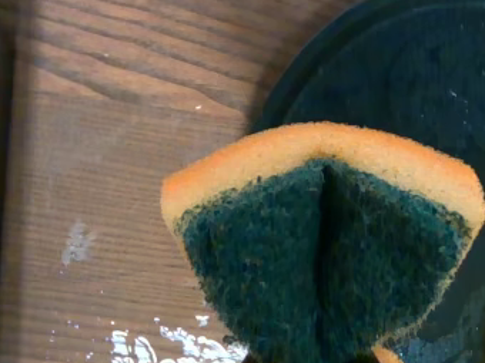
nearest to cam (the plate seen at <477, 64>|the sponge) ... The sponge.
